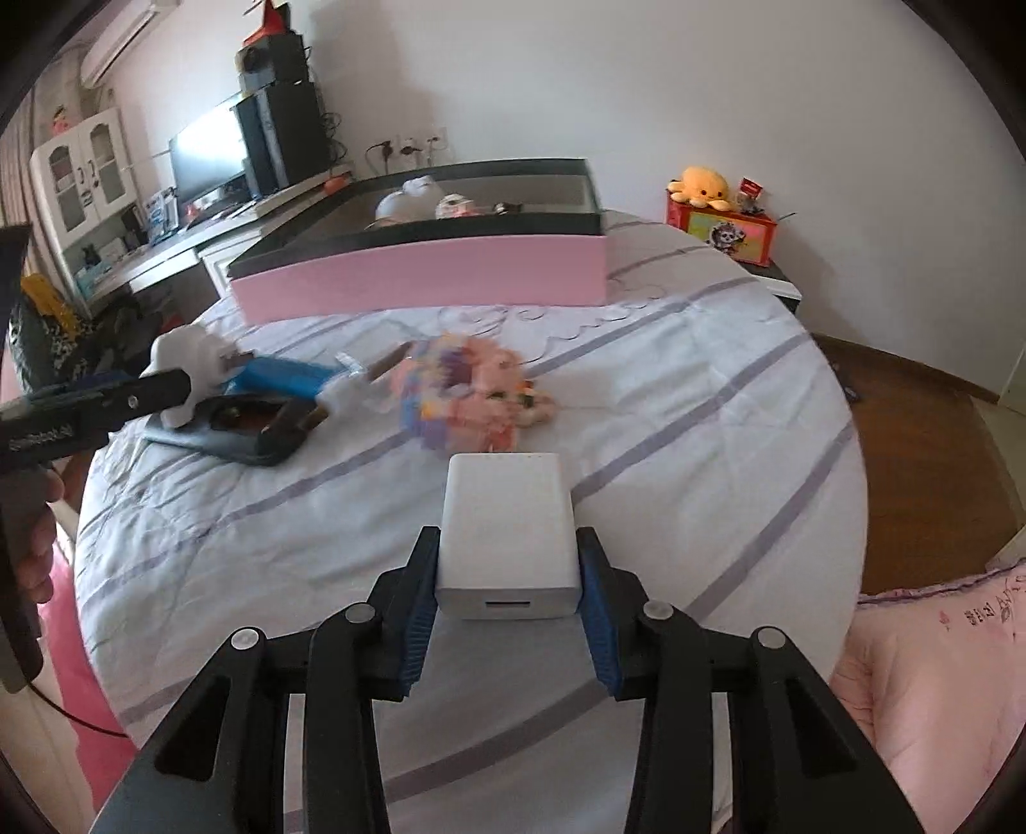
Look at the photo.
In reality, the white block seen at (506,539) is 36 millimeters wide.
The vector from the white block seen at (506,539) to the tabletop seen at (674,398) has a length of 106 millimeters.
